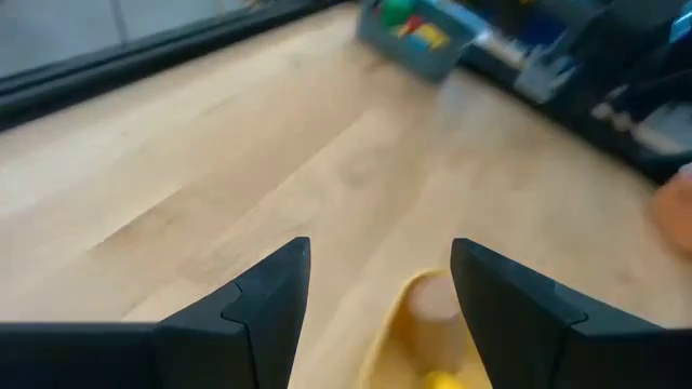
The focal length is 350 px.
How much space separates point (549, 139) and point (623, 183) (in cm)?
10.7

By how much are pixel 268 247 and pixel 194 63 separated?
0.215 metres

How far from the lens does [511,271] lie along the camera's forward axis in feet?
0.260

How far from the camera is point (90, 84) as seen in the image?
27.1 cm

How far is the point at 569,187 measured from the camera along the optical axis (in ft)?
1.332

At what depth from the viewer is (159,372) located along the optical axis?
3.6 cm

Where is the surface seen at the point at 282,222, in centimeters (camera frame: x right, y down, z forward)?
(-4.9, 1.8, 26.1)

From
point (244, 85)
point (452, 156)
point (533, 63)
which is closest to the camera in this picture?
point (244, 85)

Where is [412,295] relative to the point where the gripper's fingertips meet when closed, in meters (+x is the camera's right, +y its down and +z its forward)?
(0.024, 0.034, 0.080)

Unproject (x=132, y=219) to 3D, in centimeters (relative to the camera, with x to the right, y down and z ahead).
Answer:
(-14.1, 1.4, 22.7)

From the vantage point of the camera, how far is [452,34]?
48.1 centimetres

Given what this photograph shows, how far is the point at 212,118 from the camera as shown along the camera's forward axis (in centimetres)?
30.4

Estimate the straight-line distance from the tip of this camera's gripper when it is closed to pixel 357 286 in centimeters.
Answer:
14.4

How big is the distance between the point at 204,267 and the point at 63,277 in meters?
0.074

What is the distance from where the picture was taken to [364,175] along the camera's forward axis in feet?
1.039

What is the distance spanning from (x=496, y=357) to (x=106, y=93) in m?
0.333

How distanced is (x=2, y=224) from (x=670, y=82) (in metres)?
1.013

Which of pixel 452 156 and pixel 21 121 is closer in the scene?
pixel 21 121

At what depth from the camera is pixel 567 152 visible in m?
0.455

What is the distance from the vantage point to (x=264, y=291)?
71 millimetres

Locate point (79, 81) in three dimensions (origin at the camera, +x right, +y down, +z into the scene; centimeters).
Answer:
(-20.5, -8.9, 26.4)

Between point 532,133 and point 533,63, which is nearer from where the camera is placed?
point 532,133

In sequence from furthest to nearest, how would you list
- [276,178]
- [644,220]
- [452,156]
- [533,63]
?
1. [533,63]
2. [644,220]
3. [452,156]
4. [276,178]

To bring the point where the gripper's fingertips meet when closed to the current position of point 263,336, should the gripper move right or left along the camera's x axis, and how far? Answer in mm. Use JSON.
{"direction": "left", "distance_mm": 26}

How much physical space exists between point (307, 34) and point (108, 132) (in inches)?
10.75

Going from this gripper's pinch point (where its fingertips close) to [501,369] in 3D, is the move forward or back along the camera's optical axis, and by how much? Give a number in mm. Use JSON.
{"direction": "back", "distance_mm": 31}
